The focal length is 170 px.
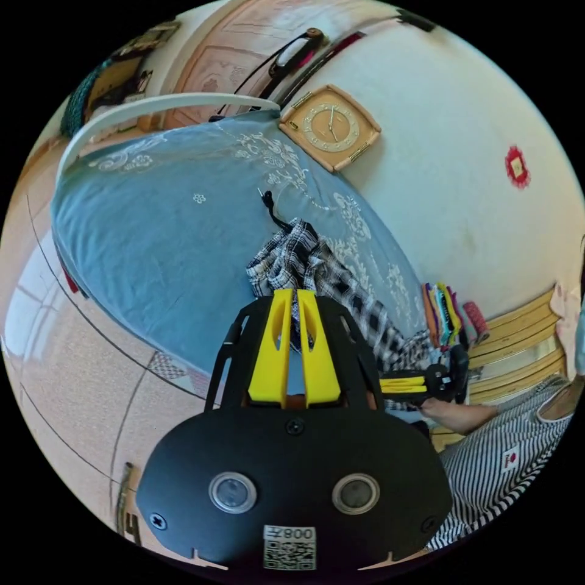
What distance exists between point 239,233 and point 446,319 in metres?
1.479

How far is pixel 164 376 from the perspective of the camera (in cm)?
59.5

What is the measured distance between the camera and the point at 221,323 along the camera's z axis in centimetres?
24.2

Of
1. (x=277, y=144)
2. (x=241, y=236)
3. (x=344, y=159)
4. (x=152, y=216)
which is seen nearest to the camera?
(x=152, y=216)

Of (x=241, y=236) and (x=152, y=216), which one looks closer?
(x=152, y=216)

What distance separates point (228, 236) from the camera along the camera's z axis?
29.4cm

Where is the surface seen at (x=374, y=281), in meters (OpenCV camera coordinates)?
(0.321, -0.065, 0.650)

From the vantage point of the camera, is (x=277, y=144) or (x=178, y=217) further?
(x=277, y=144)

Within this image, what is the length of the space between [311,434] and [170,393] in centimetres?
88.7

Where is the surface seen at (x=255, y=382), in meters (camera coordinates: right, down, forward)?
(-0.016, 0.035, 0.065)

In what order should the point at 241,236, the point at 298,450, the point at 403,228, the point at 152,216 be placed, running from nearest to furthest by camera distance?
the point at 298,450, the point at 152,216, the point at 241,236, the point at 403,228

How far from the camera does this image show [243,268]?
0.959 ft

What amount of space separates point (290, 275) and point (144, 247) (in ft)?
0.790

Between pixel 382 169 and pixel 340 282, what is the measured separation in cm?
91.1

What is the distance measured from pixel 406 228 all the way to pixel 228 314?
1302mm

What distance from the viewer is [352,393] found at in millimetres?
62

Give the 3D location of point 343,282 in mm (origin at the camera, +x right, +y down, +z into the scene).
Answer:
(138, -42, 472)

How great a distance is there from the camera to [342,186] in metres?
0.806

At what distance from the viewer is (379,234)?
2.928 feet

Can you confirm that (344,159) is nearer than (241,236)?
No

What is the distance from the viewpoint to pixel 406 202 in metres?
0.890

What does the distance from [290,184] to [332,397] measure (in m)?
0.597

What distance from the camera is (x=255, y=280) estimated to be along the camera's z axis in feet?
0.879
